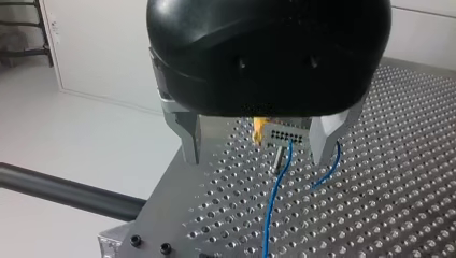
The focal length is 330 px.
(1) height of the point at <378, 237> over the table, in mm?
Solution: About 0 mm
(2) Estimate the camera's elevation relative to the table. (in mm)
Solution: About 281 mm
